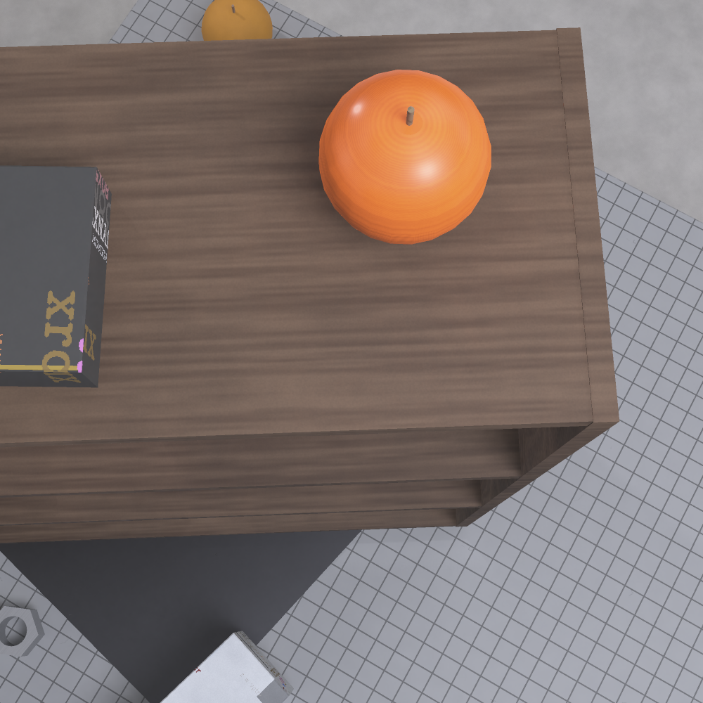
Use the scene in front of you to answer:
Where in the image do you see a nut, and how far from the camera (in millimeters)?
[31, 630], 888 millimeters

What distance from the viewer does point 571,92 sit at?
0.45 meters

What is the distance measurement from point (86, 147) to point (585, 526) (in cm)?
62.9

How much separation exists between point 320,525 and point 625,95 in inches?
49.30

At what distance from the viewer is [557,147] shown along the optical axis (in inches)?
17.50

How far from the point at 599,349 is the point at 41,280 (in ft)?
0.72

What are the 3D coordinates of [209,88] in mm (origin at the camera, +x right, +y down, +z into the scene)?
(-60, -111, 450)

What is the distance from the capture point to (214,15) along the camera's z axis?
3.228ft

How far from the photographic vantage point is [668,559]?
3.037ft

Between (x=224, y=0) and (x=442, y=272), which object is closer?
(x=442, y=272)

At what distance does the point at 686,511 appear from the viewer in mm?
936

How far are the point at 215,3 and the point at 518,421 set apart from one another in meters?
0.70

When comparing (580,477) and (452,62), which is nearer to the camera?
(452,62)

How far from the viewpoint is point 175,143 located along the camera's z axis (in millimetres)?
444

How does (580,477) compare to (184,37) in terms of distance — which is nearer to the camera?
(580,477)

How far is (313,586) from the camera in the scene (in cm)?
91.8

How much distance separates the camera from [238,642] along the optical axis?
2.722ft

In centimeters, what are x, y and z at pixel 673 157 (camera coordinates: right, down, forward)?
(56.3, -33.9, 186.1)
